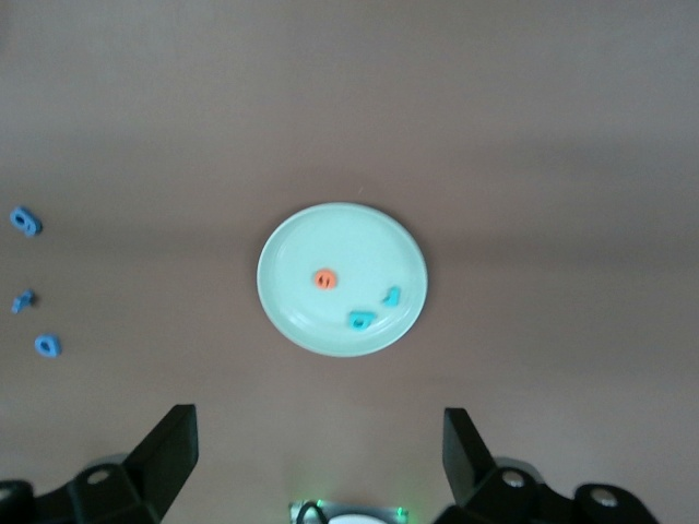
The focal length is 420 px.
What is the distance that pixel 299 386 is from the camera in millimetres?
596

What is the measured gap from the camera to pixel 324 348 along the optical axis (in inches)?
21.31

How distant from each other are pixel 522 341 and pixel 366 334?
200mm

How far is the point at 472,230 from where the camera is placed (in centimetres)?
48.2

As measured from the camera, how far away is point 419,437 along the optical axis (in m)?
0.619

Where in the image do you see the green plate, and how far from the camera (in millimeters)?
(328, 241), 495 millimeters

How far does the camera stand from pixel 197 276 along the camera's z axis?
20.96 inches

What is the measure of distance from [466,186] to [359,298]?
184 mm

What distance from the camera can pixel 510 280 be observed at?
19.80 inches

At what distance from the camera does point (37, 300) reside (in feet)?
1.855

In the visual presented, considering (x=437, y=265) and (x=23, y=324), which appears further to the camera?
(x=23, y=324)

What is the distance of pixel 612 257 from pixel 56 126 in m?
0.644

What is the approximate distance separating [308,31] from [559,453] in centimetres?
64.4

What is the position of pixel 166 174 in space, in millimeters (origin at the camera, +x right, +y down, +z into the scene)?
(-211, -102, 479)

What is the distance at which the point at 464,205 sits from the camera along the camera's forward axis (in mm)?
470

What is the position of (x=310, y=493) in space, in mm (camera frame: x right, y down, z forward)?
(-68, 378, 689)

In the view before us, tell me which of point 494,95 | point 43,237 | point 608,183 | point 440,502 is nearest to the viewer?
point 494,95

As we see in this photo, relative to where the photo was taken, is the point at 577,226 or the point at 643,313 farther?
the point at 643,313
